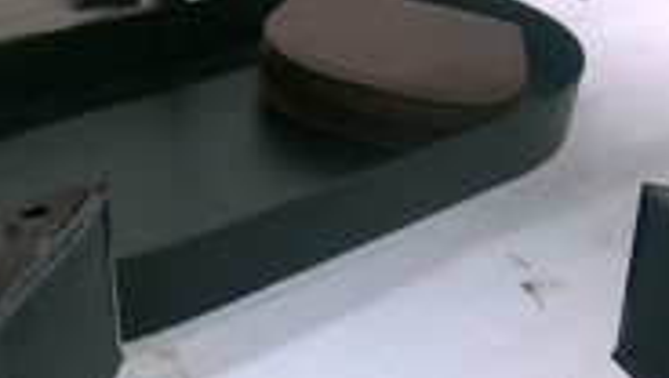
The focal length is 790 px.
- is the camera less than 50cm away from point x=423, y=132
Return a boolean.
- True
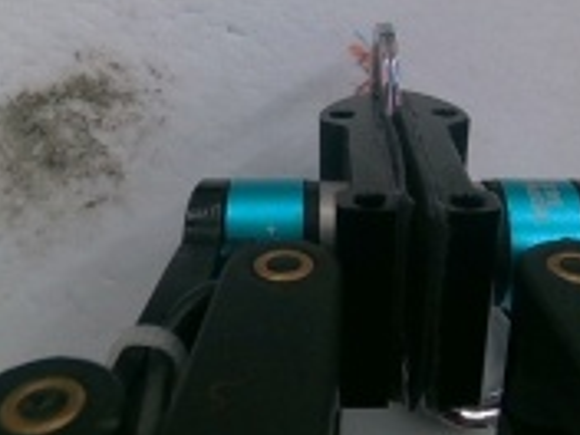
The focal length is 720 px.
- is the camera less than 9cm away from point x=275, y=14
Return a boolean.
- False
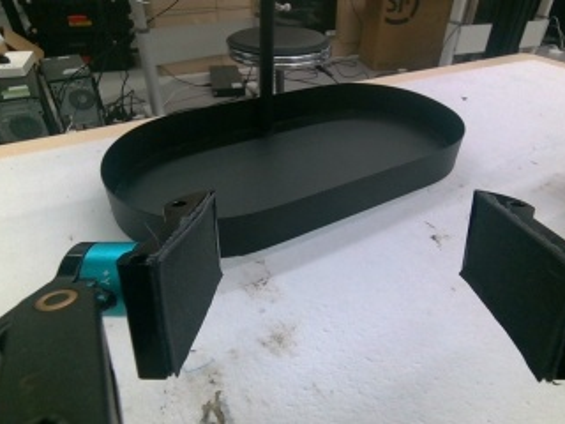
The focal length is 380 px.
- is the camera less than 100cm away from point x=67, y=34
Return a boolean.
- False
